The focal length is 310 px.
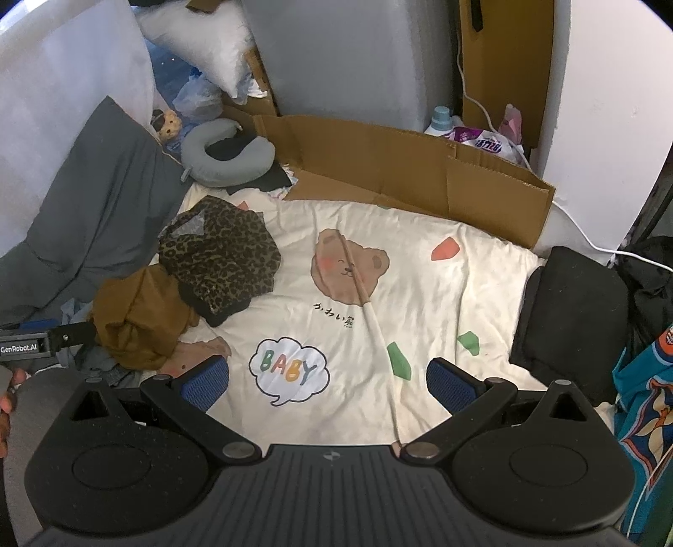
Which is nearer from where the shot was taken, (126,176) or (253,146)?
(126,176)

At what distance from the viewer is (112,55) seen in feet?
1.946

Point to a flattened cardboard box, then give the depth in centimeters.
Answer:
[400,164], 72.8 centimeters

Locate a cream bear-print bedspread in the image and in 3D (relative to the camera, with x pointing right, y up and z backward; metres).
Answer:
(412, 278), at (0.178, -0.004, -0.679)

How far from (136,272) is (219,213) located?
283 millimetres

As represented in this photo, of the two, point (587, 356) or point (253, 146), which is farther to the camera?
point (253, 146)

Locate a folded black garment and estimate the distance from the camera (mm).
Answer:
[568, 312], 489 mm

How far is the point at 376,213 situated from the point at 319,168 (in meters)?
0.287

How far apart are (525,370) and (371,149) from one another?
633 mm

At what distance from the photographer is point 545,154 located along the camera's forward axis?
0.475 metres

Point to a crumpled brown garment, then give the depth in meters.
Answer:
(135, 320), 0.617 meters

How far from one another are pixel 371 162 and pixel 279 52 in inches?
15.47

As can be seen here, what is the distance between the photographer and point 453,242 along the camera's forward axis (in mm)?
700

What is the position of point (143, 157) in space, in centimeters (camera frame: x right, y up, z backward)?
(-56.4, 35.4, -74.7)

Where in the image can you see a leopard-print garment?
(223, 257)

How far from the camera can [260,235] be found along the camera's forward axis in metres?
0.769

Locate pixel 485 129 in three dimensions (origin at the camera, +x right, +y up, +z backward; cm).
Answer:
(39.1, 37.9, -66.4)

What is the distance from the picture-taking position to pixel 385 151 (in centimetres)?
72.6

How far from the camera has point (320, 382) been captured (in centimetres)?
58.2

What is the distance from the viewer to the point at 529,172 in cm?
50.1

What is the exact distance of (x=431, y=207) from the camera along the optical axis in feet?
2.528

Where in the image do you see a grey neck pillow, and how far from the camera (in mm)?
[227,156], 861 mm

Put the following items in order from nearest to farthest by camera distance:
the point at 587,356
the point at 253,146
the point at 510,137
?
the point at 587,356
the point at 510,137
the point at 253,146
